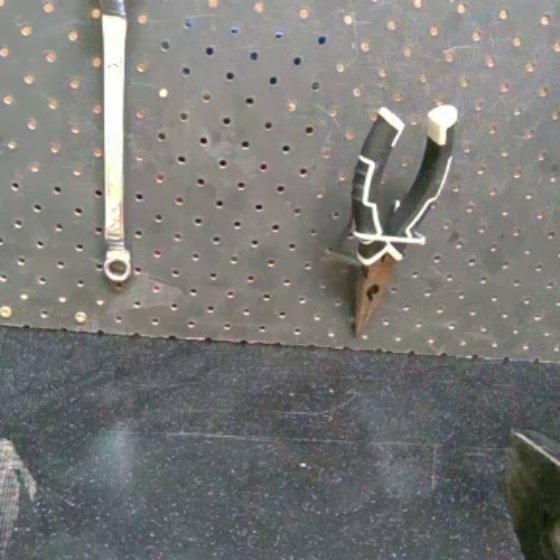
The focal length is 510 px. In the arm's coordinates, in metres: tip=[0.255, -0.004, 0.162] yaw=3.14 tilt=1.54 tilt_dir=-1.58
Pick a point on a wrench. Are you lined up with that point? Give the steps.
Wrench: at (115, 140)
Going straight down, the gripper lands: below the picture
Offset right in the picture ~ -0.095 m
Offset up in the picture ~ 0.236 m
Picture right, in the arm's axes = (cos(yaw), sin(yaw)) = (cos(3.14), sin(3.14)) = (-1.000, 0.002)
Picture up, in the arm's axes = (-sin(yaw), cos(yaw)) = (-0.002, -1.000)
Move = offset right * picture right + offset up * picture up = -0.095 * (-1.000, 0.002) + 0.236 * (-0.002, -1.000) = (0.095, -0.236) m
Goal = tip + move = (0.255, -0.004) + (0.095, -0.236) = (0.350, -0.240) m
Distance to move = sqrt(0.095**2 + (-0.236)**2) = 0.254 m
Lined up (within 0.02 m)? 0.254 >= 0.02, so no
